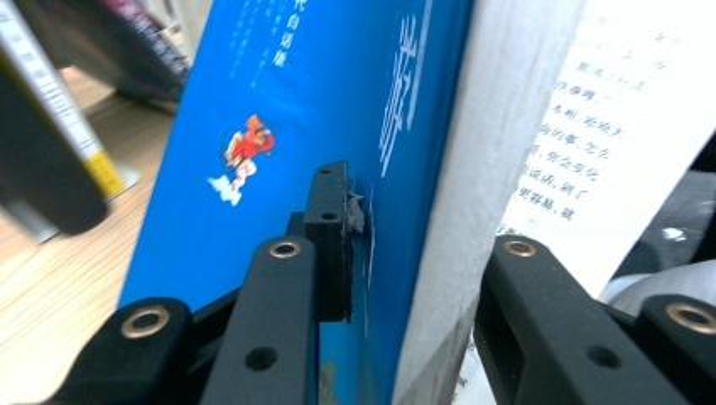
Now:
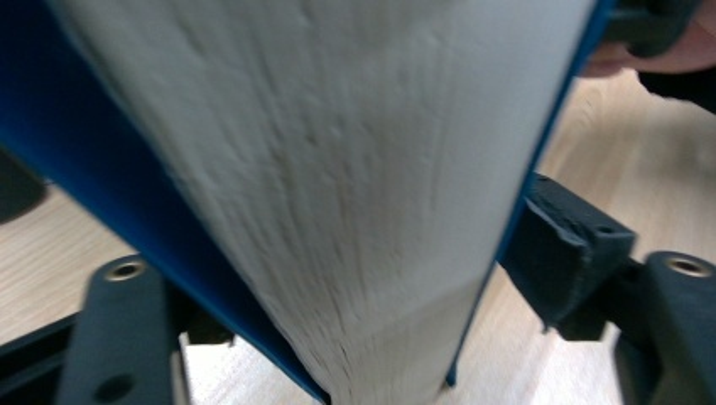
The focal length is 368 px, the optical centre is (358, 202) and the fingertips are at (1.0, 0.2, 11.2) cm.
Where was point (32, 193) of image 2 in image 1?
[98, 211]
